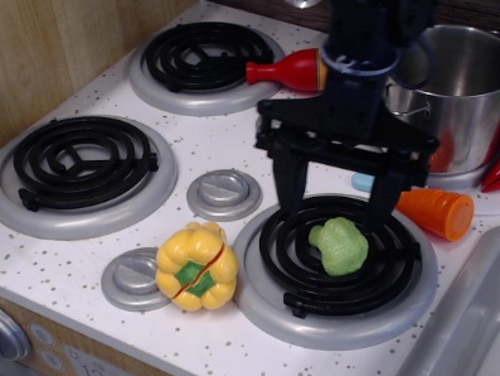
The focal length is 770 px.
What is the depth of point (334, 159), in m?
0.435
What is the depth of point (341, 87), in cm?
39.3
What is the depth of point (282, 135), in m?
0.430
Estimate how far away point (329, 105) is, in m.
0.403
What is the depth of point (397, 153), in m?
0.425
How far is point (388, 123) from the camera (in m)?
0.425
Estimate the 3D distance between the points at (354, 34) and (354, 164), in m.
0.083
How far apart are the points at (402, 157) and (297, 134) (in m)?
0.062
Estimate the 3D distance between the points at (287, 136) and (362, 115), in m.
0.049
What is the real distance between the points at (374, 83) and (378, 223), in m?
0.092
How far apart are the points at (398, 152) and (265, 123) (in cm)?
7.7
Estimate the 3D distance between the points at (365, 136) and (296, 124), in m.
0.039
